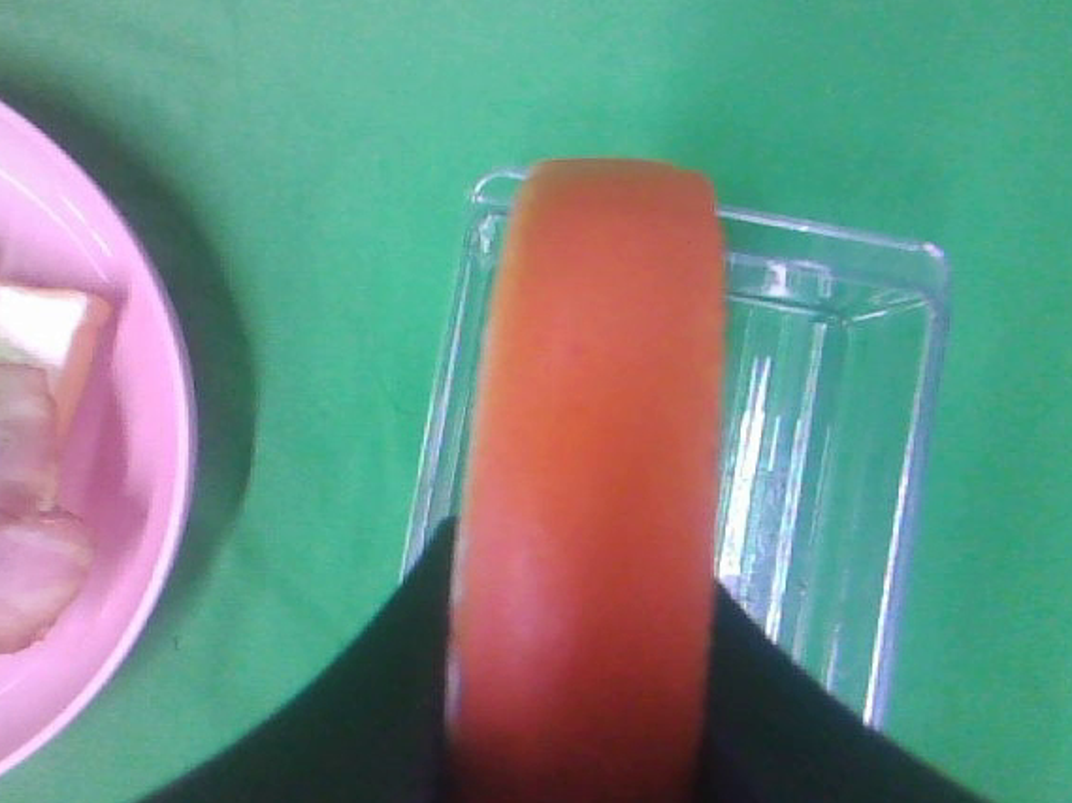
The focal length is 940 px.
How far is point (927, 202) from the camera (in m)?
0.309
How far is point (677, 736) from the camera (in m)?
0.071
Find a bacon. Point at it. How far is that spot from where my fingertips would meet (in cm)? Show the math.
Where the fingertips would meet: pixel (554, 588), depth ~ 12.0 cm
Bacon: pixel (17, 570), depth ~ 25.3 cm
Forward = object depth - fingertip depth = 25.3 - 12.0 = 13.3 cm
Right of the fingertips ~ -14.2 cm
Down from the fingertips ~ 2.9 cm
Straight-line distance = sqrt(forward**2 + right**2 + down**2) = sqrt(13.3**2 + (-14.2)**2 + 2.9**2) = 19.7 cm
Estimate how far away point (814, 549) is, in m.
0.300
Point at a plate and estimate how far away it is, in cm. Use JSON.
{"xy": [31, 221], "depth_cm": 27.4}
